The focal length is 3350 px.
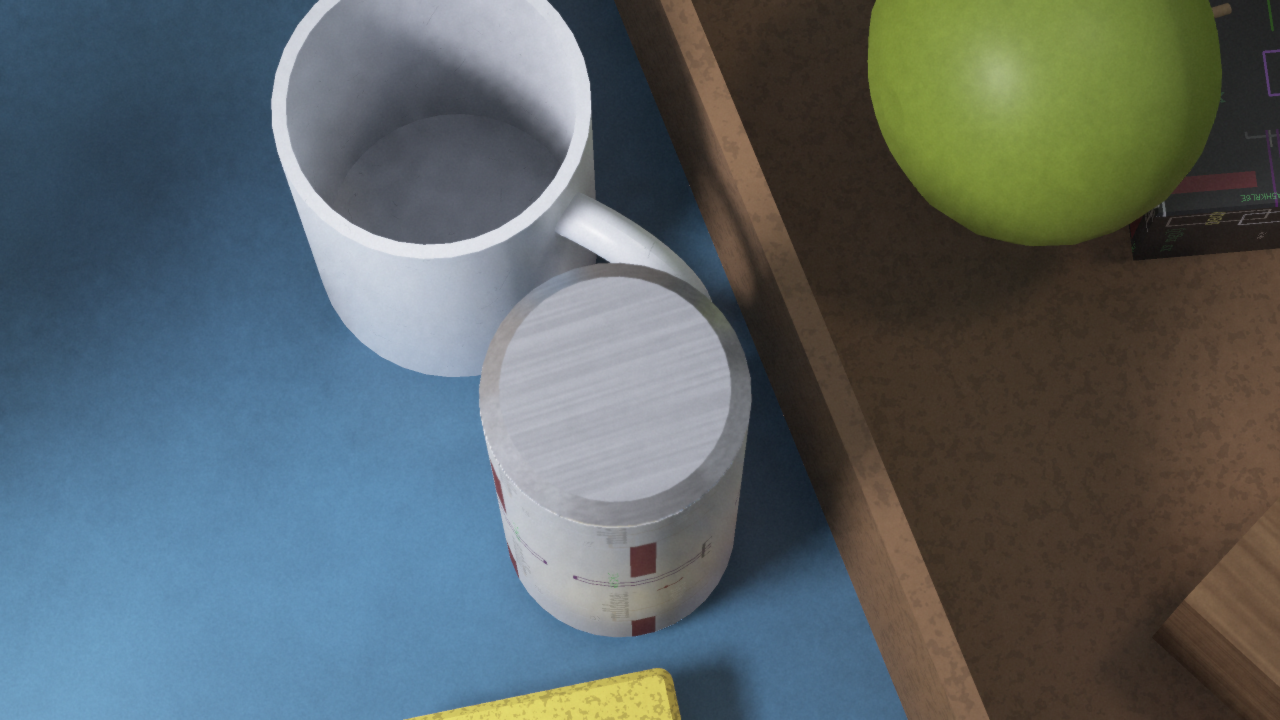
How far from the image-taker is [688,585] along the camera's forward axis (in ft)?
2.40

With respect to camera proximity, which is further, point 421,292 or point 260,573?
point 260,573

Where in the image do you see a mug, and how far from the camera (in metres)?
(444, 169), 0.797 metres

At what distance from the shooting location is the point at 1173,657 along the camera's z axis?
0.77 metres

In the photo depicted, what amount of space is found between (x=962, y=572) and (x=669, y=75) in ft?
0.43

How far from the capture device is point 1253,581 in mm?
724

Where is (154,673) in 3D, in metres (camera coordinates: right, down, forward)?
(-0.112, 0.072, 0.771)

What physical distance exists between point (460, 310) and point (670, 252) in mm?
52

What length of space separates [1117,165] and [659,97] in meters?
0.13

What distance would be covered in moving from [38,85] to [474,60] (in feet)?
0.38

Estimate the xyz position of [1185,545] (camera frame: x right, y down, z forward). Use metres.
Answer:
(0.126, 0.043, 0.775)

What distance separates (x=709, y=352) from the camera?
65.1cm

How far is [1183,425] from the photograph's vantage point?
2.566 feet

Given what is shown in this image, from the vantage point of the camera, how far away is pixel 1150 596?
77.2cm

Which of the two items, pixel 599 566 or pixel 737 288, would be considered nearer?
pixel 599 566

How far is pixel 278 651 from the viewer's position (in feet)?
2.53

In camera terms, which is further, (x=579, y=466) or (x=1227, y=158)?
(x=1227, y=158)

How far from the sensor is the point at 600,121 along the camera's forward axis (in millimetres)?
804
